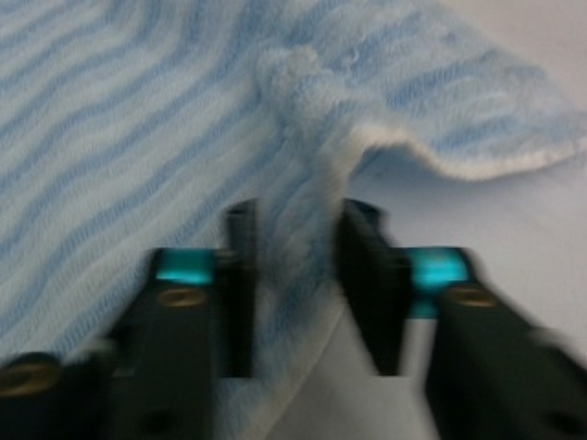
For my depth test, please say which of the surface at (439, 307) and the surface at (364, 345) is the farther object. the surface at (364, 345)
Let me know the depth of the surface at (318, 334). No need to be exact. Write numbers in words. nine centimetres
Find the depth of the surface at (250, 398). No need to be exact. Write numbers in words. eight centimetres
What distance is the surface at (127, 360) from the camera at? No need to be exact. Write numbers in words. six centimetres
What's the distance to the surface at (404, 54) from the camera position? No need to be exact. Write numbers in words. thirteen centimetres
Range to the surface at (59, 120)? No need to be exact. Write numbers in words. twelve centimetres
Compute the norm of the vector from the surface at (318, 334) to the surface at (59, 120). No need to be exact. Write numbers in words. eleven centimetres
